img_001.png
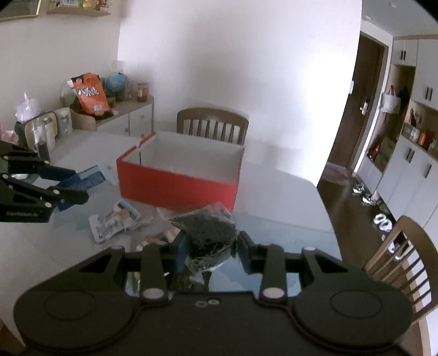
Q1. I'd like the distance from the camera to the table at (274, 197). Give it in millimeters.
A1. 568

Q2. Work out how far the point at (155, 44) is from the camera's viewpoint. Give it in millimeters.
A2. 1089

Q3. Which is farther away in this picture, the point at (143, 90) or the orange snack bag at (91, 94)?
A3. point at (143, 90)

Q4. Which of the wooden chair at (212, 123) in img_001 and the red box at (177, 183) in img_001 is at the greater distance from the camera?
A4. wooden chair

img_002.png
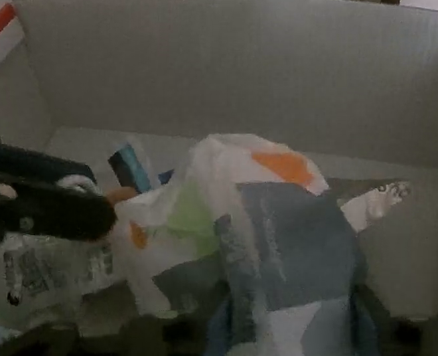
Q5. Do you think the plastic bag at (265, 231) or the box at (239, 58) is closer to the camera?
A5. plastic bag

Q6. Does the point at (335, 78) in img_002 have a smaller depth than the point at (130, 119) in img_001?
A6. yep

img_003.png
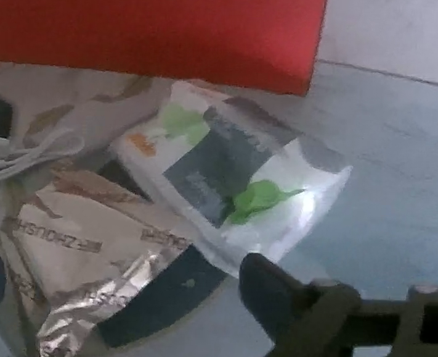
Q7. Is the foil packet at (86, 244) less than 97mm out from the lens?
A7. nope

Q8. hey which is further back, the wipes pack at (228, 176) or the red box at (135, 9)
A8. red box

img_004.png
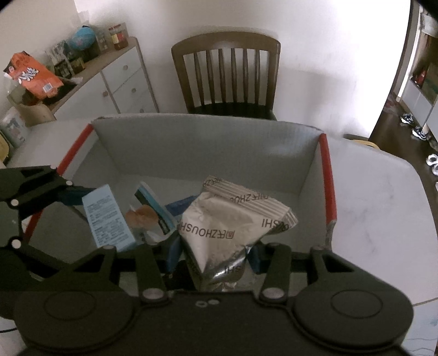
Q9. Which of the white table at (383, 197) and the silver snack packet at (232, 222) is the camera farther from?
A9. white table

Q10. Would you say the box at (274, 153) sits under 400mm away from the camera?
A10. yep

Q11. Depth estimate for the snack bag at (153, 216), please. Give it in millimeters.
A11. 212

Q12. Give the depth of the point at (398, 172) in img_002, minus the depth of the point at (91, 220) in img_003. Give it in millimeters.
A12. 76

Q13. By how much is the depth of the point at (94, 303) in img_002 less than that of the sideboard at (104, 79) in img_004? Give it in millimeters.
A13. 414

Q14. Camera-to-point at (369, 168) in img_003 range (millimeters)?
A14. 296

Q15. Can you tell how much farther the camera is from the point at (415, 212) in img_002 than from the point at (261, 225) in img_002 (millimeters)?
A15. 123

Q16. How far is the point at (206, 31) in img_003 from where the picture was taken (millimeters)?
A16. 295

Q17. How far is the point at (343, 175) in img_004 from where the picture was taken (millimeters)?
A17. 265

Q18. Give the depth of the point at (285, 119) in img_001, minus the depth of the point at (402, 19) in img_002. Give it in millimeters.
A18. 980

